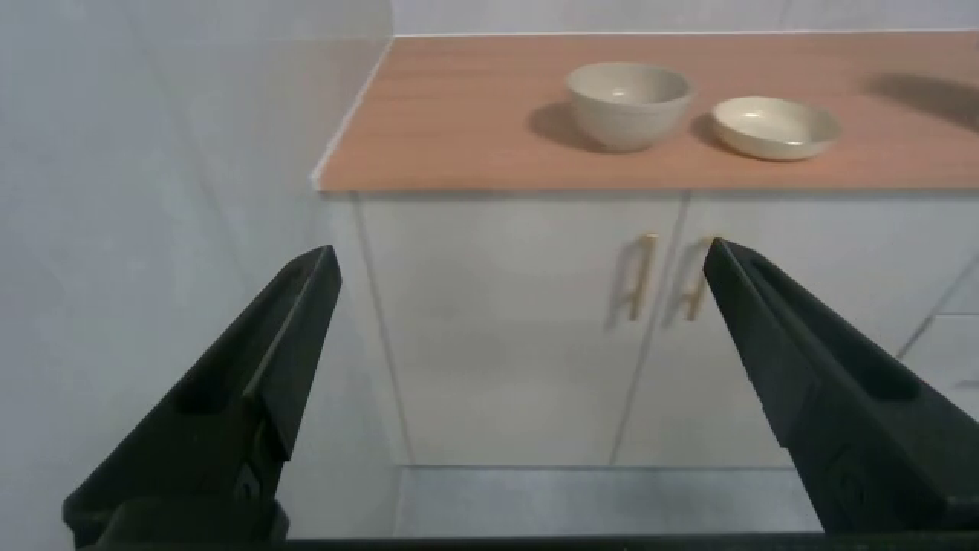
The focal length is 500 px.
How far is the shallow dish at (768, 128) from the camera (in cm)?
57.9
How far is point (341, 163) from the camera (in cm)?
55.1
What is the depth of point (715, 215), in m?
0.598
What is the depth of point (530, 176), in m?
0.535
